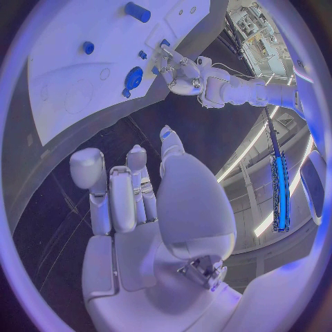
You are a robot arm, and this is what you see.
am i right that the spot at pixel (89, 97) is further from camera than the blue gear at pixel (133, 77)
Answer yes or no.
=> No.
How far is the spot at pixel (126, 146) from me, looking through this camera (mm)? No need to be exact. Just the number.
=> 759
Can you see whether the spot at pixel (153, 146) or the spot at pixel (108, 122) is farther from the camera?
=> spot at pixel (153, 146)
The spot at pixel (191, 136) vs the spot at pixel (231, 189): is the first one farther from the camera? Answer yes or no.
=> No.
